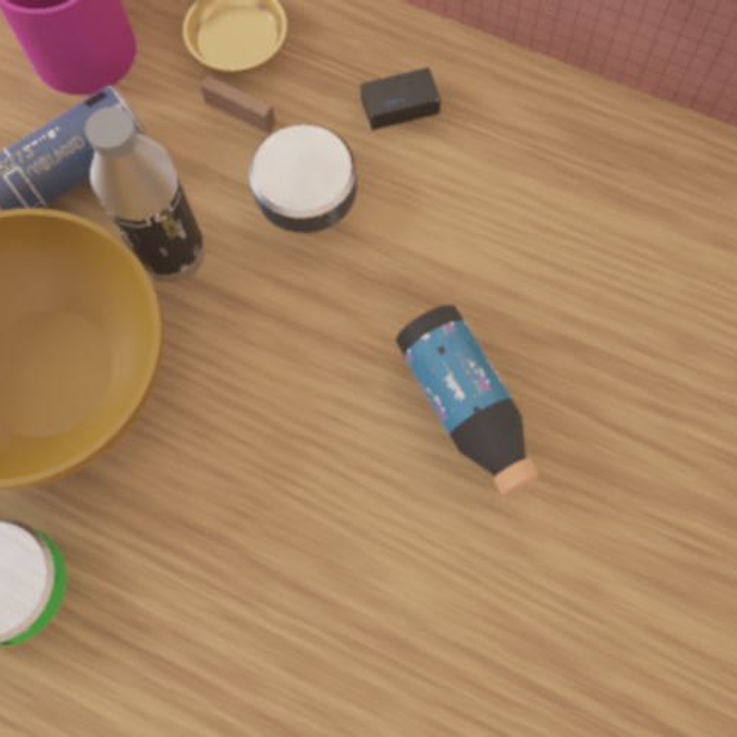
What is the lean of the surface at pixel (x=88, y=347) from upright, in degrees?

90 degrees.

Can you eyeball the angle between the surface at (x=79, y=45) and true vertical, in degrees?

0 degrees.

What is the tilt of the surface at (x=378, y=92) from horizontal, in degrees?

0 degrees.

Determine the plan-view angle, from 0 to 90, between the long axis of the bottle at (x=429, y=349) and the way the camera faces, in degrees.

23 degrees.

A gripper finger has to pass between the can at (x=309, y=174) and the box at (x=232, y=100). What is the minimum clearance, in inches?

0.8 in.

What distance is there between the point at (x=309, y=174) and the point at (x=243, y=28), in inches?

7.1 in.

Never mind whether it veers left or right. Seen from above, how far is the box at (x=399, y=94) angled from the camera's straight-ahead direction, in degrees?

79 degrees.

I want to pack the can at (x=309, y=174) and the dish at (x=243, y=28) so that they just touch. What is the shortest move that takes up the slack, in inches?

3.0 in.

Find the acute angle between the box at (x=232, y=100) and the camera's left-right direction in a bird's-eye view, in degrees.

29 degrees.

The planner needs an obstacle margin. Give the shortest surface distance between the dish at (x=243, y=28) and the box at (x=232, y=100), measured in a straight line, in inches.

0.5 in.

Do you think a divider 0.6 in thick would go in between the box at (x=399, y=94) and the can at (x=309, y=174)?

Yes.

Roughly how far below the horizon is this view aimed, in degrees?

71 degrees.

